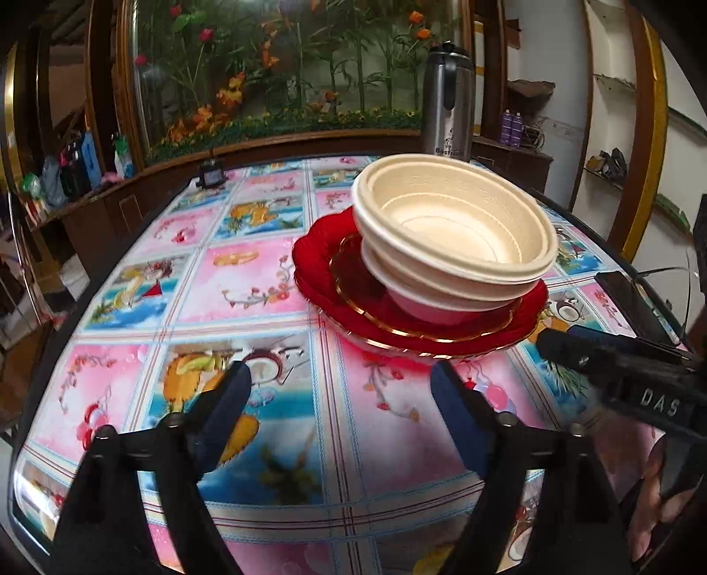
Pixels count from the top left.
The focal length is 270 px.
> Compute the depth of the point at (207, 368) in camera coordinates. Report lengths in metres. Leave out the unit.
0.182
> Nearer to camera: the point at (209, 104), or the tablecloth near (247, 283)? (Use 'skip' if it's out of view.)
tablecloth near (247, 283)
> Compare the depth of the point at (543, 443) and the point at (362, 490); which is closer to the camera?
point at (543, 443)
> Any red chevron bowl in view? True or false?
false
